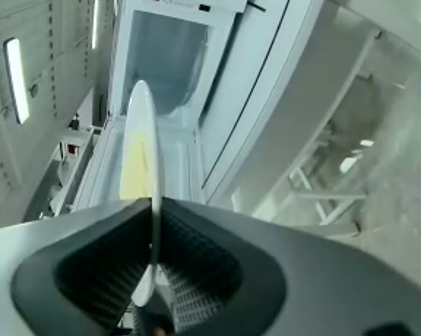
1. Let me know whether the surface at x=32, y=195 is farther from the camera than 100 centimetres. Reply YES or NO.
YES
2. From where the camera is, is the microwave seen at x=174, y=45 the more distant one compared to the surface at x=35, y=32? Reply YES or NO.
NO
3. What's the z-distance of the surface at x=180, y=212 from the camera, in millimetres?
102 millimetres
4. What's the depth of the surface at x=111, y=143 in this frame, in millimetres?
477 millimetres
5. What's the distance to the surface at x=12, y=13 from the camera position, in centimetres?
155.8 centimetres
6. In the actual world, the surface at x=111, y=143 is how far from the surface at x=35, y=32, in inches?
139.3 inches
